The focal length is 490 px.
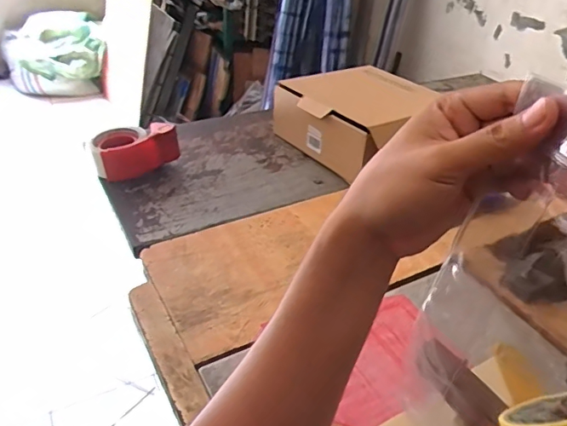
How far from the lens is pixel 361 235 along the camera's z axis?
311 millimetres

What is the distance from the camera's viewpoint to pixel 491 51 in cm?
198.4

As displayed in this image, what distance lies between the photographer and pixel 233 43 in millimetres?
2612

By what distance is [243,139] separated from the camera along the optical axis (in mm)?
1011

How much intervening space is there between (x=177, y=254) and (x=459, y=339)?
40.2cm

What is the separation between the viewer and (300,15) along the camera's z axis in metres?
2.217

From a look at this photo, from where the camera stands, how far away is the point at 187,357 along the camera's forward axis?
1.846 ft

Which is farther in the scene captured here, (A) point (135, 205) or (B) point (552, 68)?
(B) point (552, 68)

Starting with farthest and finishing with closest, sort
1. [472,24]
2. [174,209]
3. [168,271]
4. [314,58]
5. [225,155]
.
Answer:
[314,58] > [472,24] > [225,155] > [174,209] > [168,271]

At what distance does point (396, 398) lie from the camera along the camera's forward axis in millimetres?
530

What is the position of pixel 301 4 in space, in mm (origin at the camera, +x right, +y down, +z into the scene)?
(82, -933, 2202)

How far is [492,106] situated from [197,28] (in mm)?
2672

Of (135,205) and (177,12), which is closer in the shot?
(135,205)

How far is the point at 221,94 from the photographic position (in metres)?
2.666

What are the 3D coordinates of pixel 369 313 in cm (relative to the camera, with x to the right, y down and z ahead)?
(5.9, 6.9, 33.8)

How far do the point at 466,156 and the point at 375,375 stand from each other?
0.363m

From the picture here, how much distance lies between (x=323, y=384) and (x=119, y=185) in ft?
1.963

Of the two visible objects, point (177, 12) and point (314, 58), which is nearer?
point (314, 58)

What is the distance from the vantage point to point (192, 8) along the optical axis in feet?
8.644

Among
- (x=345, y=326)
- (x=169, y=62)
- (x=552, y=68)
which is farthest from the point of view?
(x=169, y=62)

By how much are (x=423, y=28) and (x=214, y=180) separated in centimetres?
177.8

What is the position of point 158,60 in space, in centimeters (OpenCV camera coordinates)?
(-65.7, -80.1, 258.9)

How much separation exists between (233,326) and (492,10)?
1.860 meters
